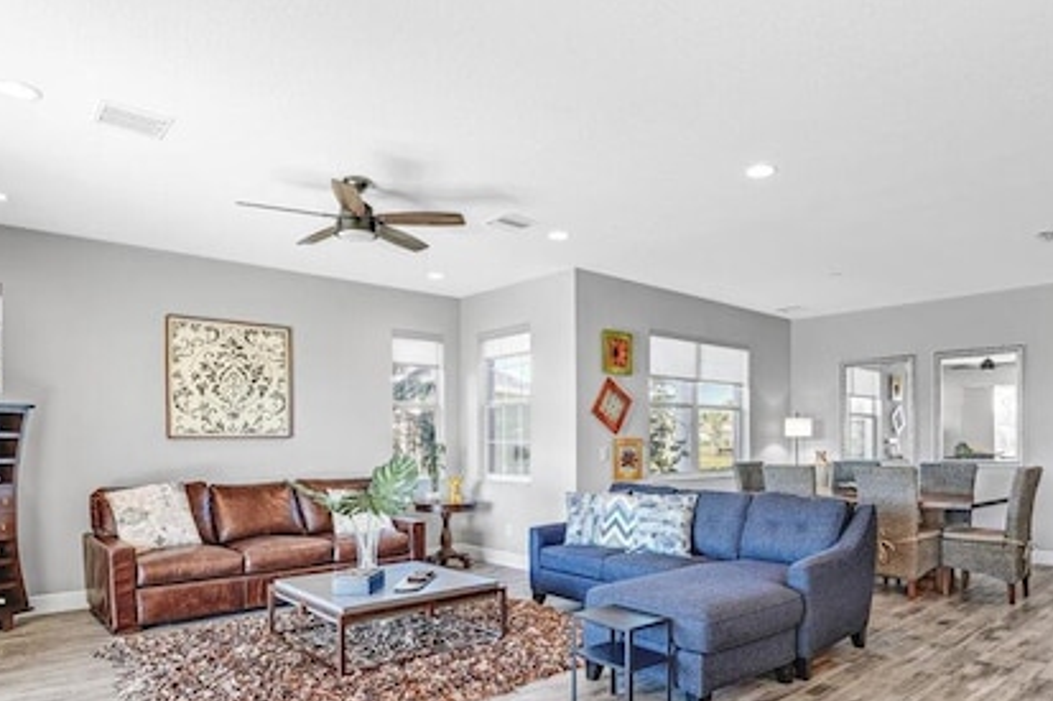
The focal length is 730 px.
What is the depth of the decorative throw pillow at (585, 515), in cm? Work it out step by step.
Opposite edges: (587, 491), (577, 545)
True span ≈ 39.3 cm
Span in pixels = √((587 - 577)² + (545 - 491)²) = 55 px
Distance = focal length × true span / span in pixels = 730 × 39.3 / 55 = 521.6 cm
